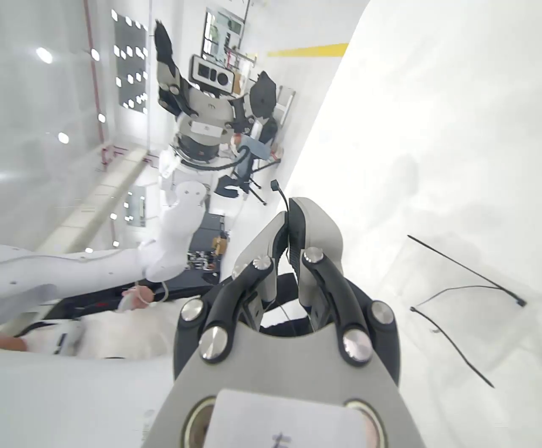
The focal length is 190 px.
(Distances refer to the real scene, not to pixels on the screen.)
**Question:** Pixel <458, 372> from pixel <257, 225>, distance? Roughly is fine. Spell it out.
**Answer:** two hundred eighty-two centimetres

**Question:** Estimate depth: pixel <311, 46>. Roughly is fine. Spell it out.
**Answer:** two hundred seventeen centimetres

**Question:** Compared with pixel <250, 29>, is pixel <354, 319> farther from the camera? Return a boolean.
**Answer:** false

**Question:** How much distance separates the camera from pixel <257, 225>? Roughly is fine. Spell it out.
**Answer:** two hundred ninety-two centimetres

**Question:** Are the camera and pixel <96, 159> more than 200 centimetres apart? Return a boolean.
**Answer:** true

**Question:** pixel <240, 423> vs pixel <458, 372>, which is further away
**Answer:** pixel <458, 372>

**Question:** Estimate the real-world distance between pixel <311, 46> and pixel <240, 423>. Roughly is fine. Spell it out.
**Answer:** two hundred eighty-eight centimetres

